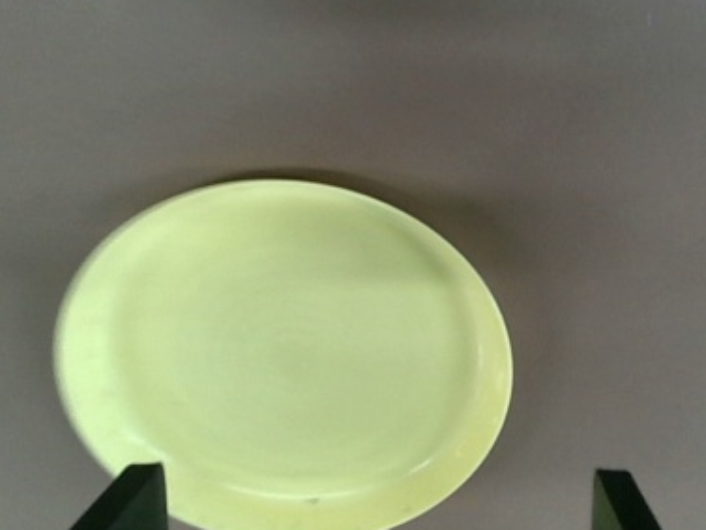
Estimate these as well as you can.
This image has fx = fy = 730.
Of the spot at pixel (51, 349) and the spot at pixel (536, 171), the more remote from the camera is the spot at pixel (51, 349).
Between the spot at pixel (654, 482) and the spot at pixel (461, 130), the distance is 20.9 cm.
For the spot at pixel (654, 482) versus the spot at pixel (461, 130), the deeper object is the spot at pixel (654, 482).
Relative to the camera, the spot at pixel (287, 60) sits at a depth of 26.3 cm.
